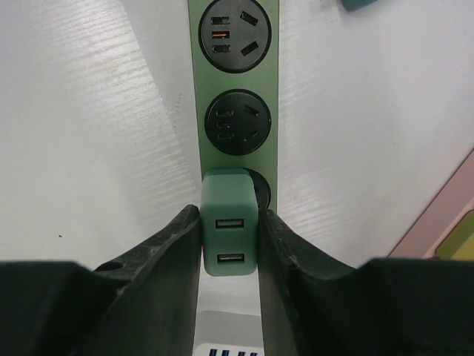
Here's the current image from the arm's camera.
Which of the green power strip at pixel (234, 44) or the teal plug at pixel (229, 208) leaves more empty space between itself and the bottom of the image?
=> the green power strip
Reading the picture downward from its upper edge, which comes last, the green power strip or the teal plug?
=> the teal plug
